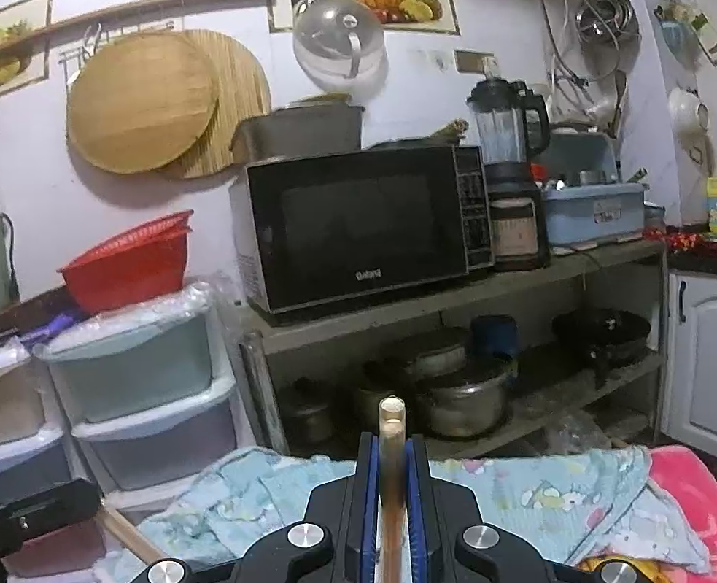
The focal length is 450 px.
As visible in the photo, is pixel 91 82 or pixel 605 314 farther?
pixel 605 314

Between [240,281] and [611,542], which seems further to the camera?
[240,281]

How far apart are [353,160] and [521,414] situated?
706mm

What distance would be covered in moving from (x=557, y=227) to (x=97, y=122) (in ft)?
3.740

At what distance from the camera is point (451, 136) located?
85.9 cm

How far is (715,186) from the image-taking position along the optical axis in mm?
1265

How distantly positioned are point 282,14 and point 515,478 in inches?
47.12

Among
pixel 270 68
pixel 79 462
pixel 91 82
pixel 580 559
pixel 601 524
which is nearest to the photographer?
pixel 580 559

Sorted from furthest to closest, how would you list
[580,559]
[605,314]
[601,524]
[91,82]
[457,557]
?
[605,314], [91,82], [601,524], [580,559], [457,557]

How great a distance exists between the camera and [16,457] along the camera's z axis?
62.0 cm

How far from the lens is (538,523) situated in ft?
1.421

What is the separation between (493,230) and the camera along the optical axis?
36.69 inches

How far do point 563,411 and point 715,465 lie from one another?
0.662m

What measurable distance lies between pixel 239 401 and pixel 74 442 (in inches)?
14.25

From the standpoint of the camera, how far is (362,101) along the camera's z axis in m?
1.142

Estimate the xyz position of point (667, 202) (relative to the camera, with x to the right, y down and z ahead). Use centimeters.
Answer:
(108.6, -34.9, 130.3)

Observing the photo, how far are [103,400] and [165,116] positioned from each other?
646mm

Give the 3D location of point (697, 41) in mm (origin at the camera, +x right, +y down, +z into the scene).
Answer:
(1294, -1048, 1179)

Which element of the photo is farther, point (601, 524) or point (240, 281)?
point (240, 281)

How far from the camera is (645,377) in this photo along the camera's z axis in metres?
1.197

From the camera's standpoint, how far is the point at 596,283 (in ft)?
4.628

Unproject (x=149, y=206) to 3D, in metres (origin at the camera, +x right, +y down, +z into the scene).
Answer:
(-0.502, -0.211, 0.982)

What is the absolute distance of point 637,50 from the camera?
4.041ft
